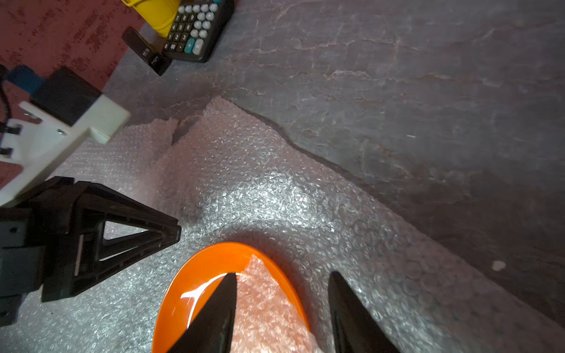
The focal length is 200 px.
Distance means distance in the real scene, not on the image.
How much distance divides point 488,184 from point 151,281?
327mm

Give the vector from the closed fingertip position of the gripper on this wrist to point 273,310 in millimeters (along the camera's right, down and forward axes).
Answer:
(-5, 50, 59)

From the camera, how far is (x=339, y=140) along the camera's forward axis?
0.192 metres

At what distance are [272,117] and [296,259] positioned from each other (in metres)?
0.145

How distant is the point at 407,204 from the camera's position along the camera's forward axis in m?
0.155

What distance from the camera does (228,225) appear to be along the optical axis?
0.694 ft

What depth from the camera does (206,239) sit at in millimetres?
217

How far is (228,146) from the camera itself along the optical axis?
0.243 m

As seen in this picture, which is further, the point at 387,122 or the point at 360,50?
the point at 360,50

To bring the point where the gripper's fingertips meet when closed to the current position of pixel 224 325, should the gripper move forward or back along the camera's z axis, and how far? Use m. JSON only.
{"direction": "back", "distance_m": 0.017}

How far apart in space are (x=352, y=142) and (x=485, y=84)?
109 millimetres

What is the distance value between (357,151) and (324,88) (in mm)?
79

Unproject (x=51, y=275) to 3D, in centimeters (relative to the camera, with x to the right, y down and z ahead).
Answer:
(-14.8, 6.3, 12.8)

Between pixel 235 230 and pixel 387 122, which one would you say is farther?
pixel 235 230

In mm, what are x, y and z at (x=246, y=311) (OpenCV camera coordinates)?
(-27, 108, 165)

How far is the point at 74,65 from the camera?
0.449m

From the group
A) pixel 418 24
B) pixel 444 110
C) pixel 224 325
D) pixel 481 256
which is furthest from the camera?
pixel 418 24

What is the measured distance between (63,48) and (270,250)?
0.611 m

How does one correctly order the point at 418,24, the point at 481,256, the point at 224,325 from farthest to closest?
the point at 418,24 > the point at 481,256 > the point at 224,325

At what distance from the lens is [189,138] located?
27.6 cm

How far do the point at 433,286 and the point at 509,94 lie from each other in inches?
5.80

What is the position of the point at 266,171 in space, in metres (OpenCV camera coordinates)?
(-0.013, -0.001, 0.212)

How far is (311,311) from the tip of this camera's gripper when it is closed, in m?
0.086

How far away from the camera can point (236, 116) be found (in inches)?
10.01

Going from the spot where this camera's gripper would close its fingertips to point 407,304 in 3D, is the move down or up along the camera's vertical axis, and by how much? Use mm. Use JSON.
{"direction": "down", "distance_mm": 35}

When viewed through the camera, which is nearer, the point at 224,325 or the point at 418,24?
the point at 224,325

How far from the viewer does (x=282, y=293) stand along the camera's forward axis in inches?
6.02
